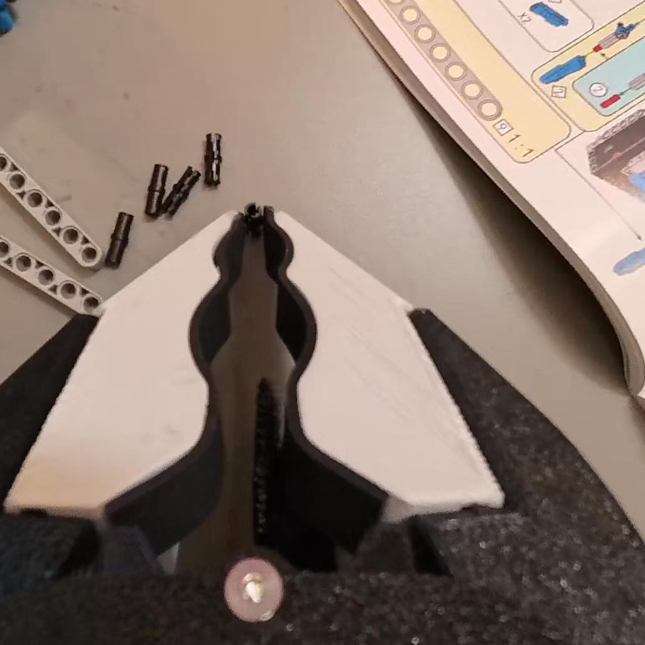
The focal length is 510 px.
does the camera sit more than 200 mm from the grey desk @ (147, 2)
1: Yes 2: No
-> 2: No
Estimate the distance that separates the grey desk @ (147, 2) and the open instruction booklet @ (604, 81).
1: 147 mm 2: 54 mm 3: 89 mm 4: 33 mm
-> 1: 147 mm
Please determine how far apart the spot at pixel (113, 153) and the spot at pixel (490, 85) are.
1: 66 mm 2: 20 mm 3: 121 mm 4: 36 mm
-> 3: 121 mm
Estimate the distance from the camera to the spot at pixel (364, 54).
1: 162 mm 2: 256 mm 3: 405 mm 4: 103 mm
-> 1: 162 mm
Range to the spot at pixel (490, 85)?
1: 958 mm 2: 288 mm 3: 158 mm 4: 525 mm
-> 3: 158 mm
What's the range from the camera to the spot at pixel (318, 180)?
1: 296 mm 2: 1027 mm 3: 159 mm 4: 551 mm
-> 3: 159 mm
